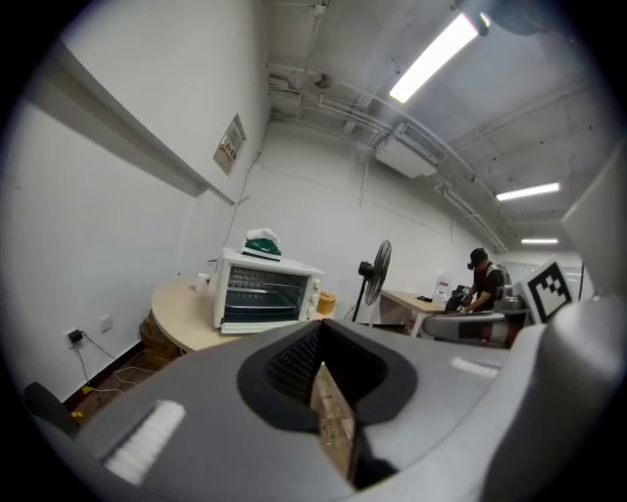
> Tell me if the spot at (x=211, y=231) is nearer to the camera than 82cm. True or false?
False
